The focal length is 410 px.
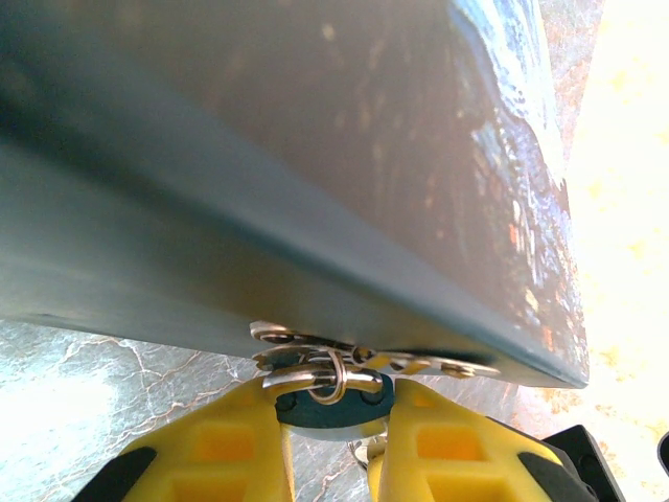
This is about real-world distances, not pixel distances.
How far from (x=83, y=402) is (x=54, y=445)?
0.53 inches

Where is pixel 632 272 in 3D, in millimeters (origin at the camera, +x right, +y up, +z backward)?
(386, -26, -518)

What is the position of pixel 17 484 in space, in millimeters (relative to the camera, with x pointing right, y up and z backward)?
(-88, -65, -115)

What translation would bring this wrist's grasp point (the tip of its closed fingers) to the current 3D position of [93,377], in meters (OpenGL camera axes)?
(-0.073, -0.003, -0.031)

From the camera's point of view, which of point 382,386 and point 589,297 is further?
point 589,297

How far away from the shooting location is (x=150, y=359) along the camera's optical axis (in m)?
0.137

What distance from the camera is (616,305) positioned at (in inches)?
20.79

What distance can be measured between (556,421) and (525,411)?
4.1 cm

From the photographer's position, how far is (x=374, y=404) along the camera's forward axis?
0.082m

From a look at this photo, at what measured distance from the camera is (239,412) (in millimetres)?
75

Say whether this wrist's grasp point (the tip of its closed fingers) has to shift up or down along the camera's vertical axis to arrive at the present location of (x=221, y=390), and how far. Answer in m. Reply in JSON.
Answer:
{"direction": "down", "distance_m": 0.020}

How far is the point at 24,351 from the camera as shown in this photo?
0.109m

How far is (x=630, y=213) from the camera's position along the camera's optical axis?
52.3 cm

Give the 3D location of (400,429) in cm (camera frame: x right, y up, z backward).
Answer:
(1.2, -3.0, -6.9)

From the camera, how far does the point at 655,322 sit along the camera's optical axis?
0.501m

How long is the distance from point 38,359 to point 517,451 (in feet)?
0.393

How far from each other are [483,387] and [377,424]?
0.383 meters

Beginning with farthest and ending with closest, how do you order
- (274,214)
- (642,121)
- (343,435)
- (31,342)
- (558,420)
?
(558,420), (642,121), (31,342), (343,435), (274,214)

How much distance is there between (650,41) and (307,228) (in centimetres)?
68.1

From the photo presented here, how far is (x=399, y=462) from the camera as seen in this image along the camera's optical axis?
60 mm

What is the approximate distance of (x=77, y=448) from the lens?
125 mm

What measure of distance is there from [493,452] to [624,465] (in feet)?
2.026

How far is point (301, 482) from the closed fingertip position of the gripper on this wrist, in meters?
0.150

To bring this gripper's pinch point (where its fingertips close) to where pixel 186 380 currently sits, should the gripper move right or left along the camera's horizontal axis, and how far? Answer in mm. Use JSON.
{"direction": "left", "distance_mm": 53}

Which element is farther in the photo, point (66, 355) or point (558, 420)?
point (558, 420)

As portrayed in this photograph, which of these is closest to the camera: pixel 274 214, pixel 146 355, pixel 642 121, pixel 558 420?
pixel 274 214

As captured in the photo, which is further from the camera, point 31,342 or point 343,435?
point 31,342
